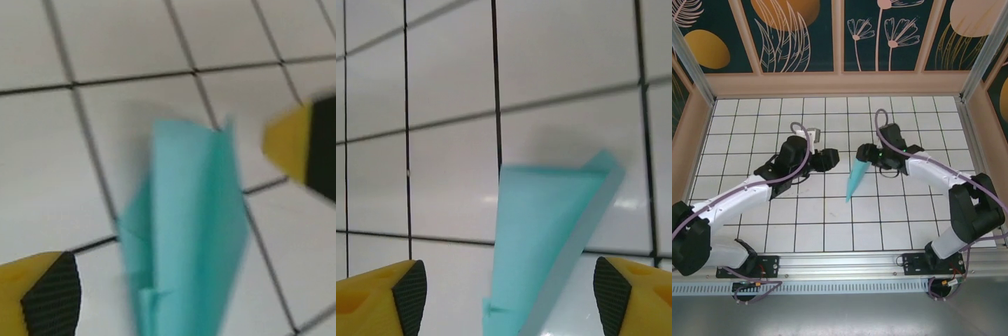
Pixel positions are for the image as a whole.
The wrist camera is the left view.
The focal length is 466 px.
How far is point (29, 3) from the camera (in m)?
0.307
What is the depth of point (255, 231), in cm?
33.1
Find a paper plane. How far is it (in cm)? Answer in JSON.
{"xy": [185, 256], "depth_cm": 27.0}
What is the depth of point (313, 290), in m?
0.337
